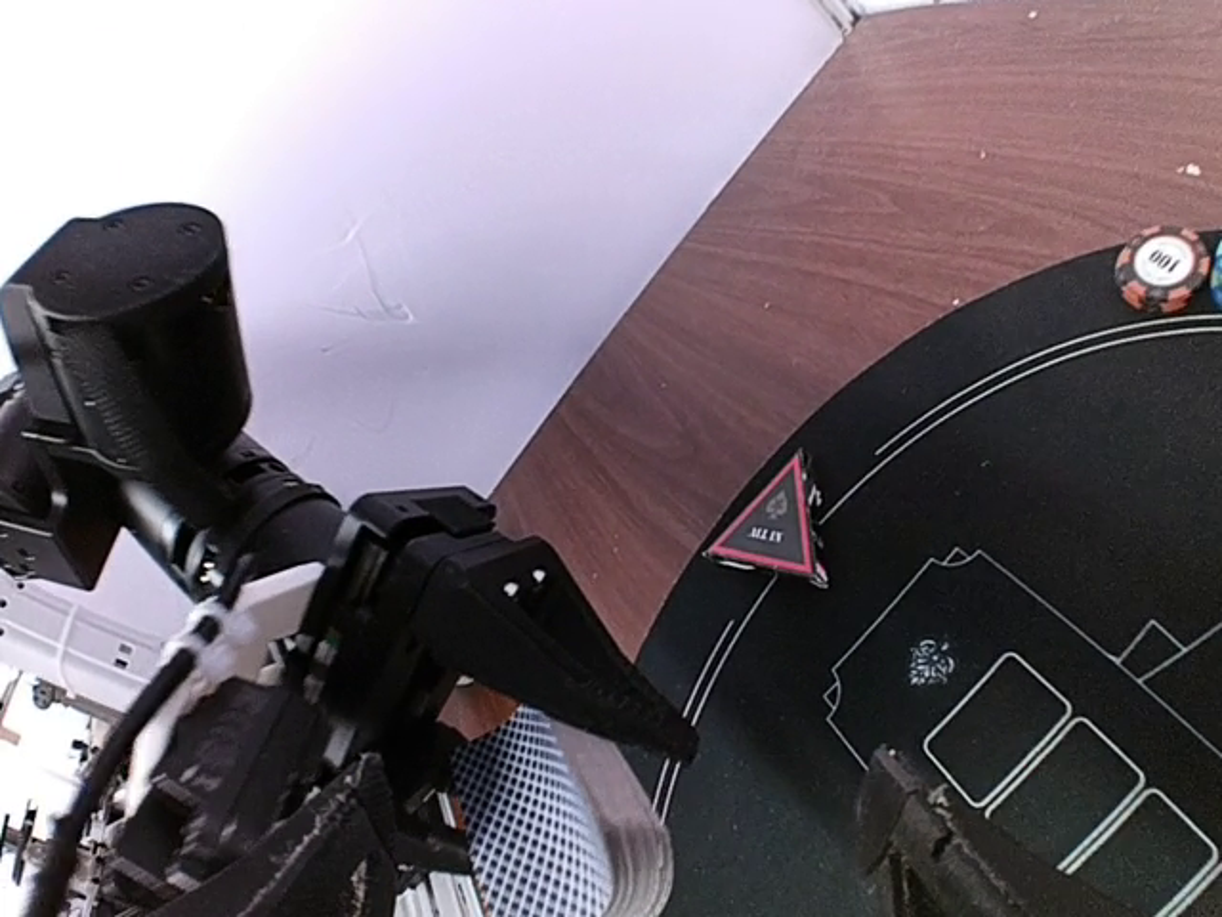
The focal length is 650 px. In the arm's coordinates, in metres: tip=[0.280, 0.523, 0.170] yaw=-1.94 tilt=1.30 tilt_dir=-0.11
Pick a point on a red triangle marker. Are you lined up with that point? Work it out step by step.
Red triangle marker: at (772, 528)
Where the gripper would land if it went straight down: (945, 846)
Offset right in the image ≈ -0.037 m
Offset up in the image ≈ 0.150 m
Image right, in the arm's axes = (cos(yaw), sin(yaw)) = (cos(-1.94), sin(-1.94)) = (-0.361, -0.933)
Image up, in the arm's axes = (-sin(yaw), cos(yaw)) = (0.933, -0.361)
Move = offset right × image right + offset up × image up = -0.037 × (-0.361, -0.933) + 0.150 × (0.933, -0.361) = (0.153, -0.020) m
New position = tip + move = (0.280, 0.523) + (0.153, -0.020) = (0.433, 0.503) m
Length of the move = √(0.153² + (-0.020)²) = 0.154 m
Lined up (within 0.02 m)? 0.154 ≥ 0.02, so no
